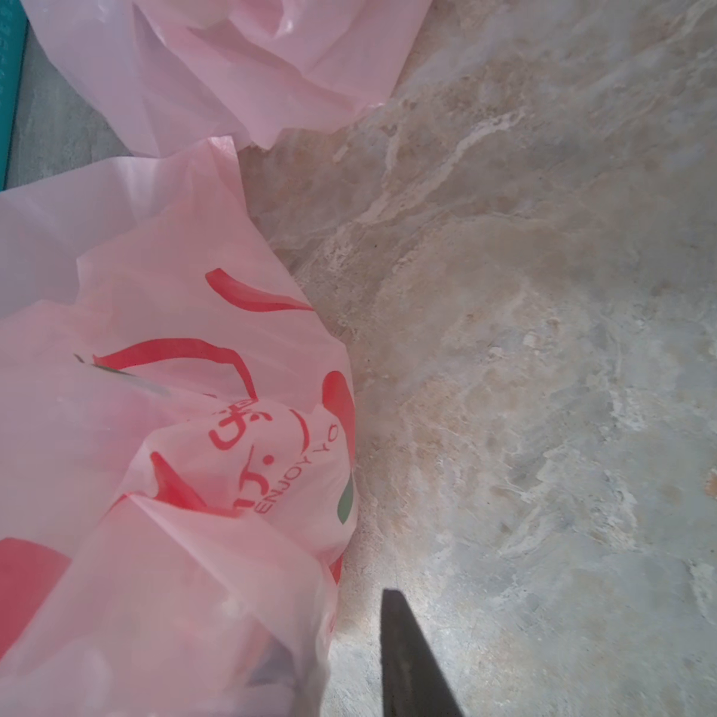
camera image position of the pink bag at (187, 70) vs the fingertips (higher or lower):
higher
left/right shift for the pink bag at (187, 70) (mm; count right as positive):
-71
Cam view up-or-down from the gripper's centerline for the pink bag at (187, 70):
up
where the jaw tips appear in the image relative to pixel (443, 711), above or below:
above
